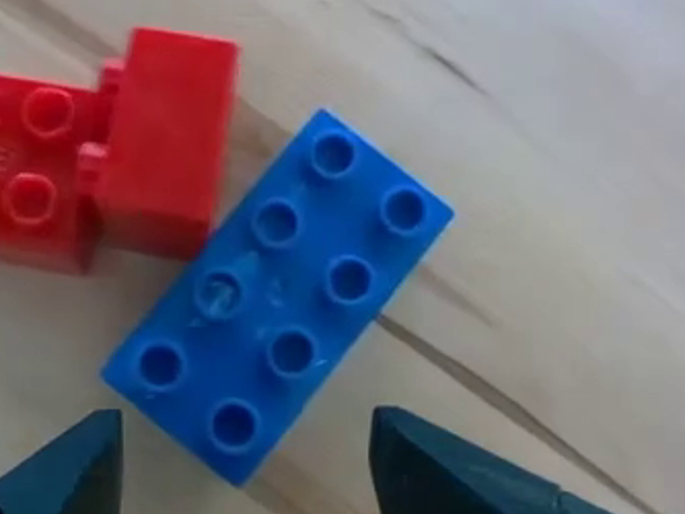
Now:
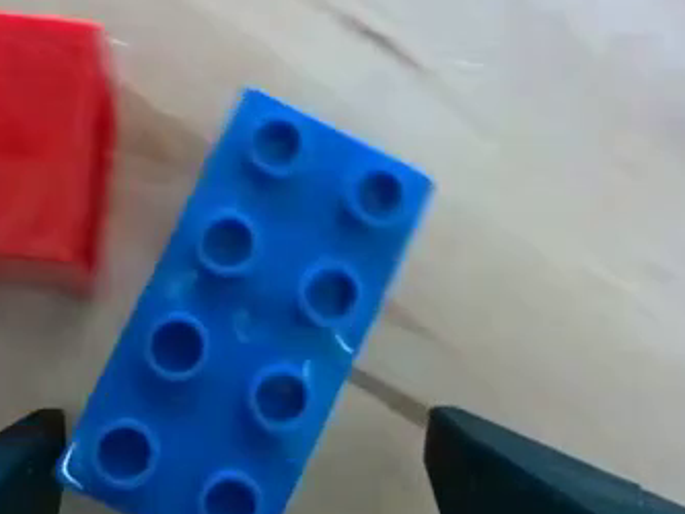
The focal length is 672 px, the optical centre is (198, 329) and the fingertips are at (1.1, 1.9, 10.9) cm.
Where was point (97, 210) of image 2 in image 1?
[216, 188]
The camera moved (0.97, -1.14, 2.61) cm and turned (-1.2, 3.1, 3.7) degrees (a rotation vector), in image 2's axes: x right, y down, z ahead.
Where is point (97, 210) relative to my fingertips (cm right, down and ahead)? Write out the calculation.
Match in image 1: (216, 188)
Lens distortion: small
Corrected for the turn = (216, 188) rotated by (1.2, -3.1, -3.7) degrees = (170, 173)
Parallax in x = 170 - 97 = 73 px
Pixels from centre = 170 - 198 = -28 px
Depth = (focal length * move right - pixels from centre * move ahead) / parallax = (672 * 0.97 - (-28) * 2.61) / 73 = (651.84 - (-73.08)) / 73 = 724.92 / 73 = 9.9 cm
Right of the camera = (x - centre x) * depth / focal length = (97 - 198) * 9.9 / 672 = -1.5 cm
Down from the camera = (y - centre y) * depth / focal length = (210 - 329) * 9.9 / 672 = -1.8 cm
From the fingertips = (right, down, depth) - fingertips = (-1.5, -1.8, 9.9) - (1.1, 1.9, 10.9) = (-2.6, -3.7, -1.0) cm
Would the fingertips close on that exact spot? no
